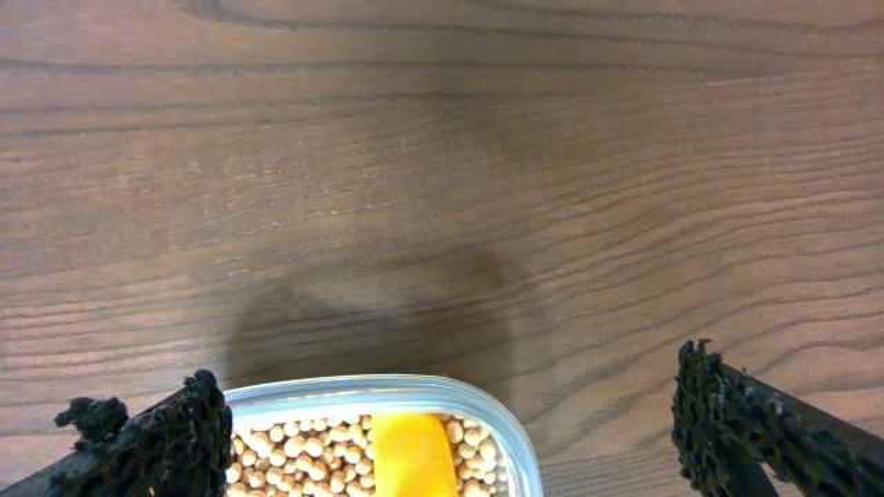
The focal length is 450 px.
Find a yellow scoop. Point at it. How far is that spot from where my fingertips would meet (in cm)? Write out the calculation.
Where the fingertips would meet: at (436, 410), depth ~ 9.5 cm
Yellow scoop: at (412, 450), depth ~ 16.7 cm
Forward = object depth - fingertip depth = 16.7 - 9.5 = 7.2 cm
Right of the fingertips ~ -0.9 cm
Down from the fingertips ~ 4.2 cm
Straight-line distance = sqrt(forward**2 + right**2 + down**2) = sqrt(7.2**2 + (-0.9)**2 + 4.2**2) = 8.4 cm
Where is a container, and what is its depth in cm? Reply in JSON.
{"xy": [369, 394], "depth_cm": 16.0}
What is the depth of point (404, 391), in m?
0.160
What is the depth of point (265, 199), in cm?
22.5
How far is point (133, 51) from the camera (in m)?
0.222
